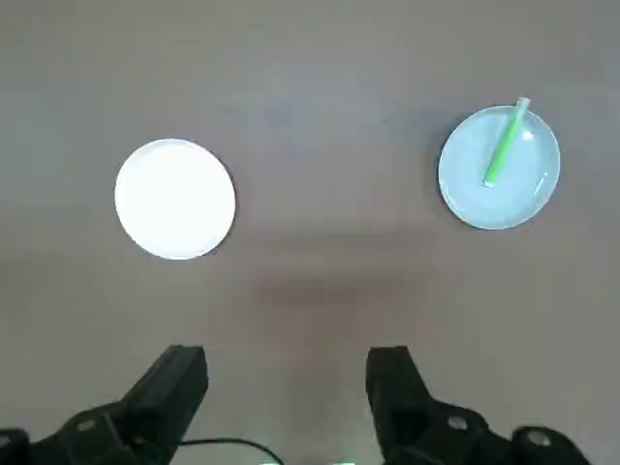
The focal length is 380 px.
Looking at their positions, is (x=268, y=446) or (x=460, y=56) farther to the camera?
(x=268, y=446)

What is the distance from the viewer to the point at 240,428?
65.5 centimetres

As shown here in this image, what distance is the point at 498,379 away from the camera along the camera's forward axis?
0.642m

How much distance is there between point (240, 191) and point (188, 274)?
0.162 metres

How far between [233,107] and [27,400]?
61.6cm

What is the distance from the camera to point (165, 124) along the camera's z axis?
56.7 centimetres

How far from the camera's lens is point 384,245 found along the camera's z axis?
1.972ft

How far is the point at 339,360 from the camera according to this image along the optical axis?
2.082 ft

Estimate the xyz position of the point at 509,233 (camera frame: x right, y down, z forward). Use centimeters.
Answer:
(31.4, -0.4, 59.8)

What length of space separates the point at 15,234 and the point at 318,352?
0.526 m

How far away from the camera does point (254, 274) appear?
60.8 centimetres

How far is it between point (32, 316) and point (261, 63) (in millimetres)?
557

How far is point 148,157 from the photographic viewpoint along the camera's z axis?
569 millimetres

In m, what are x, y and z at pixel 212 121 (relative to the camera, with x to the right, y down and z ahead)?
(-0.152, -0.174, 0.567)

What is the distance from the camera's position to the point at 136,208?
1.915ft

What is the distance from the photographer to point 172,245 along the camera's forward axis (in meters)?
0.591

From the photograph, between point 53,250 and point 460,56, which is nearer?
point 460,56

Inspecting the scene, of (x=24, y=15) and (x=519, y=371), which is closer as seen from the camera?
(x=24, y=15)

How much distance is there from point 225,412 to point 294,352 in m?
0.167

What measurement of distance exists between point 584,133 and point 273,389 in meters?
0.648

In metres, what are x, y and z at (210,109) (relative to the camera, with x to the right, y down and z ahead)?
(-0.154, -0.191, 0.564)
